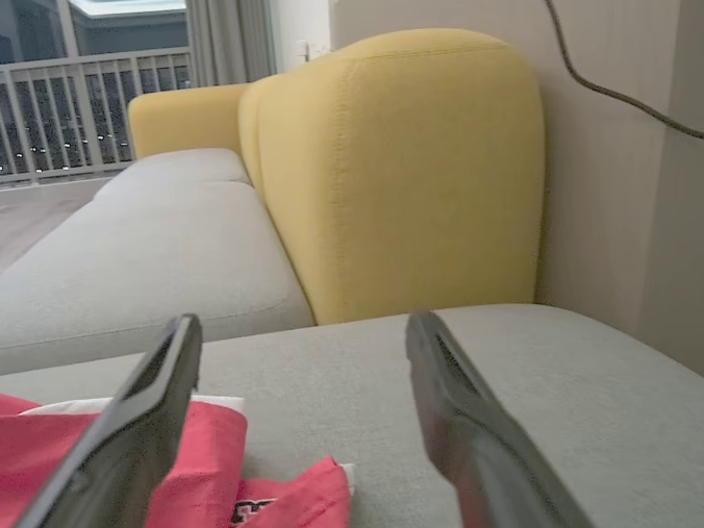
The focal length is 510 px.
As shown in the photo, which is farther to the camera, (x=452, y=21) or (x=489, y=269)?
(x=452, y=21)

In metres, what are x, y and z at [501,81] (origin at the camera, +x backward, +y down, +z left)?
(-0.614, -0.214, -0.174)

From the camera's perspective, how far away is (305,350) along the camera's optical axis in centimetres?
47.7

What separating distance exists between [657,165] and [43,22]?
3624mm

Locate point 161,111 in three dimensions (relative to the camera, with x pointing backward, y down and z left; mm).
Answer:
(-2483, -768, 954)

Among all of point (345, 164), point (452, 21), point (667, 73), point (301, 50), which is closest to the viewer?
point (667, 73)

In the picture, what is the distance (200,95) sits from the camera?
2.491 m

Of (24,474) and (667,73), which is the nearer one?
(24,474)

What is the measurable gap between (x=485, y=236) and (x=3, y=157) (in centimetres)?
359.6

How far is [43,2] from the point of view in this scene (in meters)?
2.941

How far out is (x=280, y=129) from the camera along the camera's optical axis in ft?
3.032

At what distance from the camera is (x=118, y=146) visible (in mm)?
3329

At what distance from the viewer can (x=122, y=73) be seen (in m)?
3.179

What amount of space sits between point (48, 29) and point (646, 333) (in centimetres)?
364.7

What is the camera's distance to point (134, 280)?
0.723 metres

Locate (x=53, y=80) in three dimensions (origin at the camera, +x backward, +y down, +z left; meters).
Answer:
(-3.090, -1.190, 1.929)

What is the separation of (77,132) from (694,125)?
3551 millimetres

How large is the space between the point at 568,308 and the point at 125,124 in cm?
332.6

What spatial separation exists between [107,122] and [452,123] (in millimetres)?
3267

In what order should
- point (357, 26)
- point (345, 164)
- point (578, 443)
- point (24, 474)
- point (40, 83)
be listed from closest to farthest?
point (24, 474) → point (578, 443) → point (345, 164) → point (357, 26) → point (40, 83)

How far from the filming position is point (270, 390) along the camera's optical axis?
1.368ft

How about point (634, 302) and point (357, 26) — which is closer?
point (634, 302)

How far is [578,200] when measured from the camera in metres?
0.628
